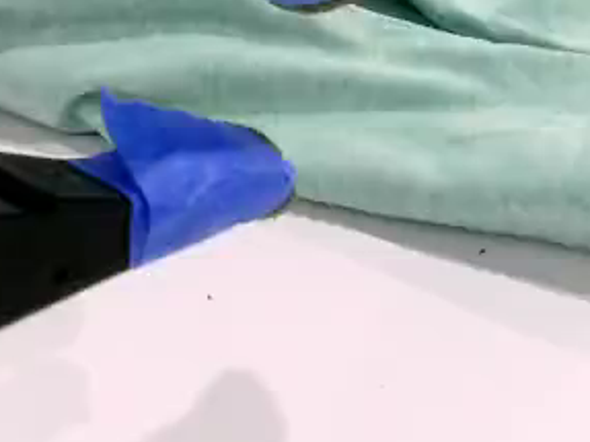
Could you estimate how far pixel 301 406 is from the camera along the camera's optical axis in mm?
153

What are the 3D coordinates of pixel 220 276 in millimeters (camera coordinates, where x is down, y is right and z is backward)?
(12, -14, -177)

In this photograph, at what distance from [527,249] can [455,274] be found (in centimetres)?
1.8

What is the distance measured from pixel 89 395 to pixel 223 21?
100 millimetres

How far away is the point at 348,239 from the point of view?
0.603ft

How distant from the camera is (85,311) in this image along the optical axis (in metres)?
0.172

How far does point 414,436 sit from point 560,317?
0.040 m

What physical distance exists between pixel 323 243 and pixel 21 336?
0.059m

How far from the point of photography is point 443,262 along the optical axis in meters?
0.177

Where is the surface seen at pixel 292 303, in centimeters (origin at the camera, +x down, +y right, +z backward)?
(1.7, 0.0, -17.1)

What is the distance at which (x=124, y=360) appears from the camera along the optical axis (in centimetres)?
16.3

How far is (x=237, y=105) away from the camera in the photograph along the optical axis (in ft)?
0.676

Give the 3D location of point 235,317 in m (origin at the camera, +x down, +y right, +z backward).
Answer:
(0.020, -0.011, -0.169)

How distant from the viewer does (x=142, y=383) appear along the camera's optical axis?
0.521 feet

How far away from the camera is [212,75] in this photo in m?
0.205

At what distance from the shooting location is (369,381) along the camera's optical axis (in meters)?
0.156

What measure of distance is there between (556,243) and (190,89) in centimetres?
9.2

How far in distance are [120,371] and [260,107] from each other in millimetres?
76

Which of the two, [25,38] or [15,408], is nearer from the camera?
[15,408]
